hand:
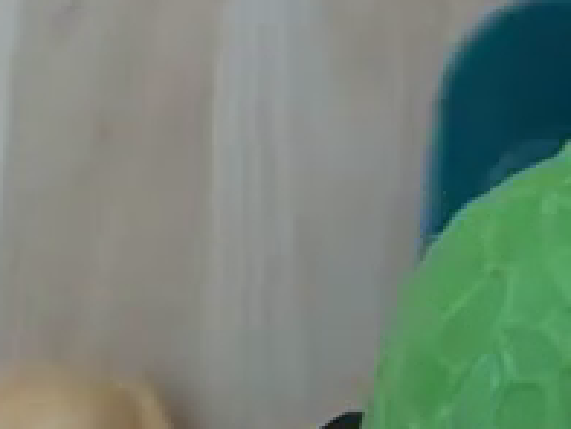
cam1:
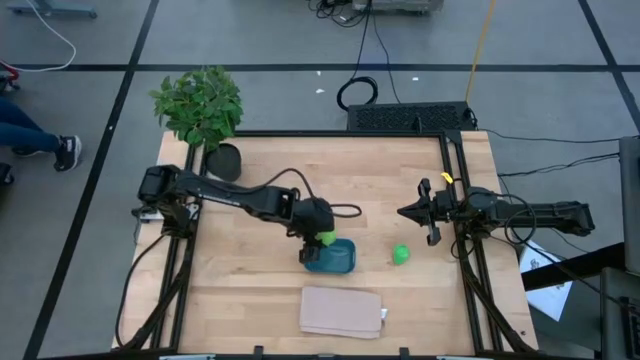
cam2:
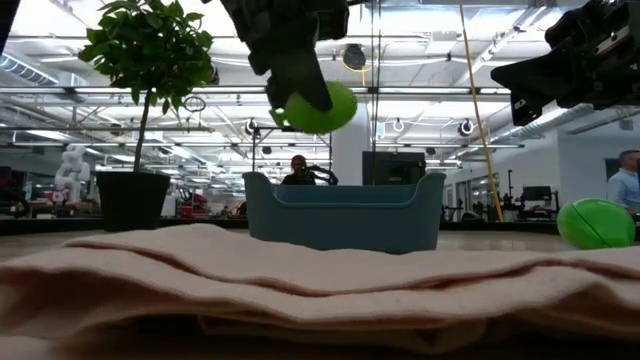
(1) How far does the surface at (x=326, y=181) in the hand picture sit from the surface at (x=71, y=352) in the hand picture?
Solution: 7.2 cm
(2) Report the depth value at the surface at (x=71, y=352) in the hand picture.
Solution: 23.4 cm
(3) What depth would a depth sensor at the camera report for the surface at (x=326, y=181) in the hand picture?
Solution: 23.8 cm
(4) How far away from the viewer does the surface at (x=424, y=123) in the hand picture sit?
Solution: 23.9 cm
